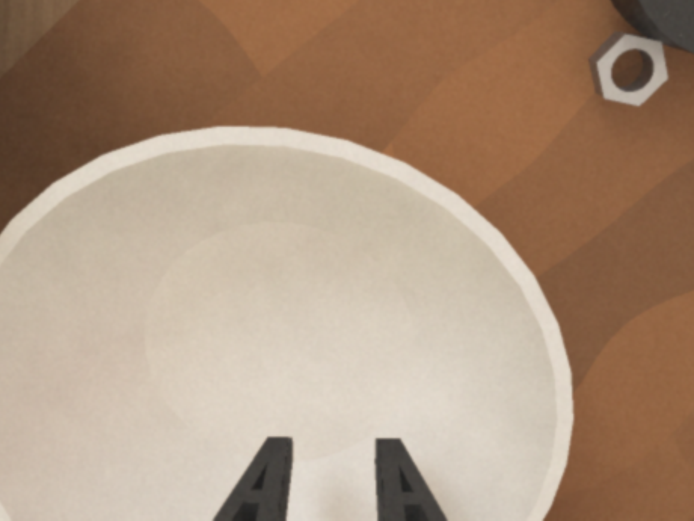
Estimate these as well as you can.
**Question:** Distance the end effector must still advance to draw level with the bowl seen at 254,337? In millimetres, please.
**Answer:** 22 millimetres

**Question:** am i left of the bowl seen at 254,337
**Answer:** No

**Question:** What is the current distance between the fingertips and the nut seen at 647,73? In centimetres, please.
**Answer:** 10 centimetres

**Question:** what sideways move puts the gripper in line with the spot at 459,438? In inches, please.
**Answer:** Right 1 inch

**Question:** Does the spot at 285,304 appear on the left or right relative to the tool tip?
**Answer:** Left

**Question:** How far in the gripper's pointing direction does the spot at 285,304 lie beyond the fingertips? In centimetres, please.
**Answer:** 2 centimetres

